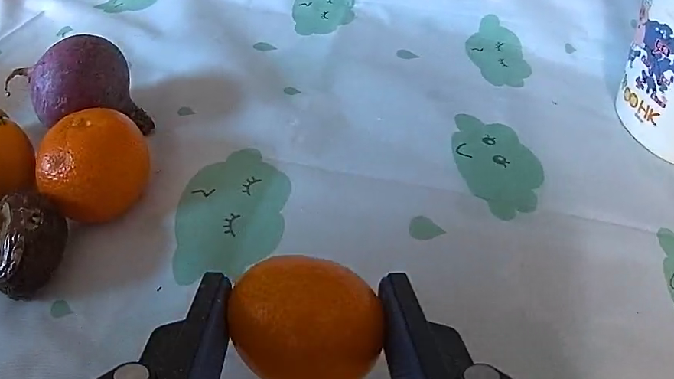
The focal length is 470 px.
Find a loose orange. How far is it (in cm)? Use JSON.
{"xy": [306, 326], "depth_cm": 10.0}
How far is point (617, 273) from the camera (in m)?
0.157
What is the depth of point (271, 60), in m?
0.262
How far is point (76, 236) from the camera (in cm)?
16.8
